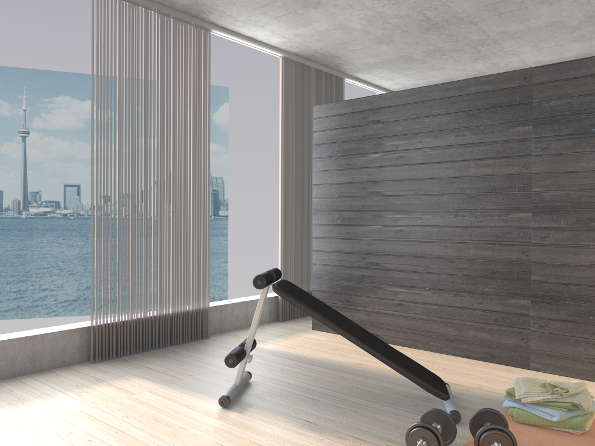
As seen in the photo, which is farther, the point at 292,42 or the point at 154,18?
the point at 292,42

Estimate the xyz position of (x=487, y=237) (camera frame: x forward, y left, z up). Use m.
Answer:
(3.84, -1.42, -0.11)

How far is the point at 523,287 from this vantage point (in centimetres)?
368

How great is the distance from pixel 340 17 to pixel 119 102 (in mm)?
1950

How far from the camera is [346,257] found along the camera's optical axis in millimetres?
4675

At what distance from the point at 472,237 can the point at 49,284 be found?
31438 mm

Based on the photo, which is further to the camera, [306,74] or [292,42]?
[306,74]

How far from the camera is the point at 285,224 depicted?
5326mm

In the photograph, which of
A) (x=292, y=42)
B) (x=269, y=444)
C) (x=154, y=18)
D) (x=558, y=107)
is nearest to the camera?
(x=269, y=444)

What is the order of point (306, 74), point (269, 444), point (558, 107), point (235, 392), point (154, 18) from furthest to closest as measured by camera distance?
point (306, 74) > point (154, 18) > point (558, 107) > point (235, 392) > point (269, 444)

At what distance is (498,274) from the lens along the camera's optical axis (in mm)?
3791

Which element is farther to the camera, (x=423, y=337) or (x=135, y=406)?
(x=423, y=337)

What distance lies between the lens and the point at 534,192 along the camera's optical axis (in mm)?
3633

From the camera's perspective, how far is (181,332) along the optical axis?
434 centimetres

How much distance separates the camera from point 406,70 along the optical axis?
5885mm

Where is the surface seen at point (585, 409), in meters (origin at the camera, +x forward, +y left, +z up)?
(2.57, -1.43, -0.93)

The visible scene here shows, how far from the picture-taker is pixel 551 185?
3.56m

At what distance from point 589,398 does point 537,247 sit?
1234 millimetres

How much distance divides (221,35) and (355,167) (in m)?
1.72

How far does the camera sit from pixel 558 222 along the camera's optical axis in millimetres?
3524

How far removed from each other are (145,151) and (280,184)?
1607mm

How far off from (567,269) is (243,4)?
10.2 feet

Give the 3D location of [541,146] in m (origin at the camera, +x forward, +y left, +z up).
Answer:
(3.60, -1.70, 0.53)
